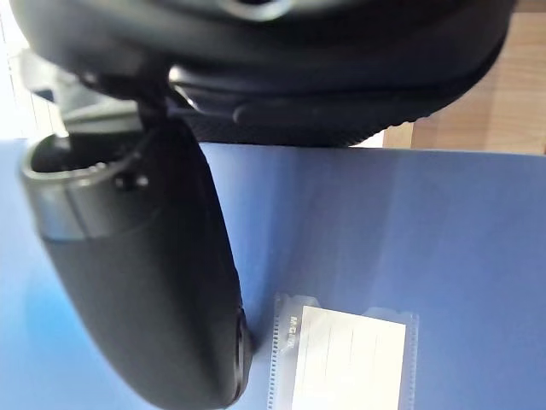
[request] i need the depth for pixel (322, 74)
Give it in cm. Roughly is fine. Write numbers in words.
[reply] four centimetres
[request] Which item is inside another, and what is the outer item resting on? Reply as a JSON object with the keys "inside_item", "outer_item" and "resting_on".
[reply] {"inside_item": "white paper or card", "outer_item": "clear plastic sleeve", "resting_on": "blue surface"}
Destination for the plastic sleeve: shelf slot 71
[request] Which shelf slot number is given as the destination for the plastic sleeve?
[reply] The plastic sleeve should go to shelf slot 71.
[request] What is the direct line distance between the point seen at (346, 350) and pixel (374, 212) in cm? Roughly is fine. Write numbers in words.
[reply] seven centimetres
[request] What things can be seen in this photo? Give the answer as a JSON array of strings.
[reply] ["black gripper or device parts", "blue surface", "clear plastic sleeve", "white paper or card", "light wood-coloured surface"]
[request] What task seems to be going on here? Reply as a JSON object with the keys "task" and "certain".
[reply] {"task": "possibly handling the clear sleeve with the paper in it, but nothing is clearly being gripped", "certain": false}
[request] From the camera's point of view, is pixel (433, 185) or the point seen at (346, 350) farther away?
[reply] the point seen at (346, 350)
